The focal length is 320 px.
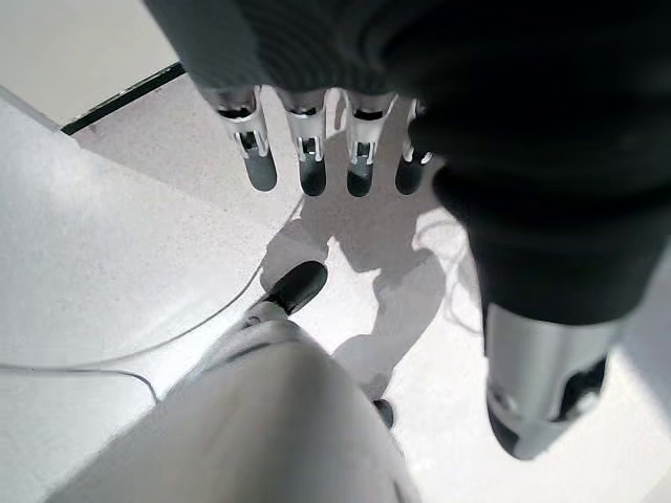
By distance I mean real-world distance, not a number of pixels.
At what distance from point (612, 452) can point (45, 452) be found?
1.183 metres

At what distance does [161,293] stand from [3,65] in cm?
38.2

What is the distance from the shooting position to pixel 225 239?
2.095ft

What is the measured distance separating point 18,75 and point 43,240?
0.264 metres

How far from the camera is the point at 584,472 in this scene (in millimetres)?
741

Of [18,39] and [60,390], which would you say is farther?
[60,390]

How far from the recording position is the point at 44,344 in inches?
22.52

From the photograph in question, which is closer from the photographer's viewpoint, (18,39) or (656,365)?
(18,39)

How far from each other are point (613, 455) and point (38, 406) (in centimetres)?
120.7

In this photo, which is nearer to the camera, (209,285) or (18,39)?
(18,39)

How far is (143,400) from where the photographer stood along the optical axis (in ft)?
1.962

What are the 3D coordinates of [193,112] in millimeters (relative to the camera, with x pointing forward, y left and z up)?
(631, 268, 321)

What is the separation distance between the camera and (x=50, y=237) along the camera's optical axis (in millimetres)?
581

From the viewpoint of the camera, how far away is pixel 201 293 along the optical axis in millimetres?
626

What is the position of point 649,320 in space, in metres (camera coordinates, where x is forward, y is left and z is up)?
(0.750, -0.742, -0.100)

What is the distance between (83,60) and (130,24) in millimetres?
89

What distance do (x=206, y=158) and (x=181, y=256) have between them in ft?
0.649

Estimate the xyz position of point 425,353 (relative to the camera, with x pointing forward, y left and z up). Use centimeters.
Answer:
(70.2, -20.7, -16.8)

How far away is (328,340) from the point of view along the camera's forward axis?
0.675 m

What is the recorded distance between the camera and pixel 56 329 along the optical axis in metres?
0.577

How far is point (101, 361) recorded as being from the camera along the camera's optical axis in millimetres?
587
